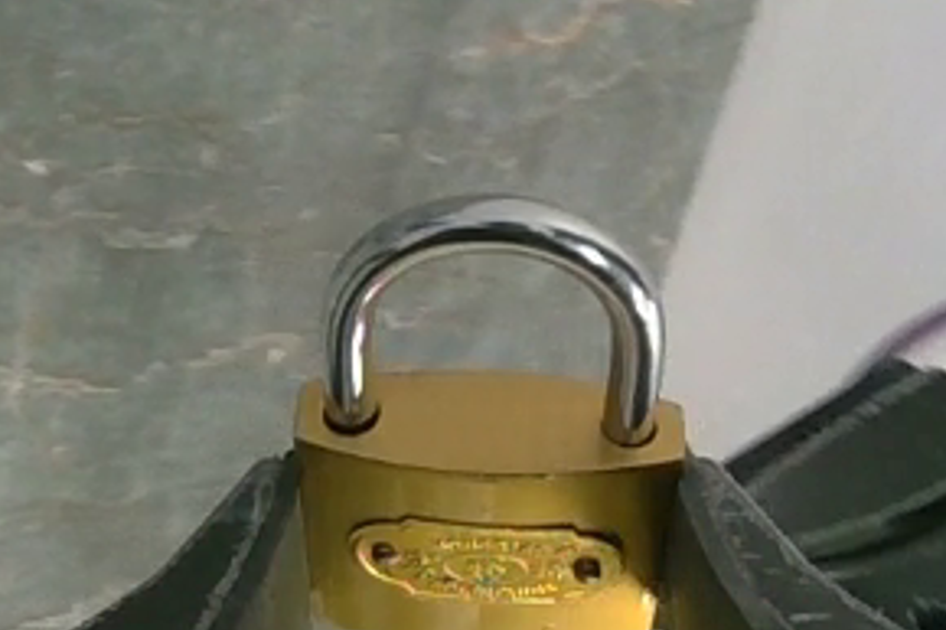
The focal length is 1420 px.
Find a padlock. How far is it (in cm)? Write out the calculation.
Pixel: (484, 497)
Endpoints: (298, 425), (683, 425)
Size in the image = 683 - 298 = 385 px
True size: about 3.7 cm
Distance from the camera = focal length * true size / size in the image = 1420 * 3.7 / 385 = 13.6 cm
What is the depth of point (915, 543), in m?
0.23
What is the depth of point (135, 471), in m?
0.39
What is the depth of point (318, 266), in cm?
43.7
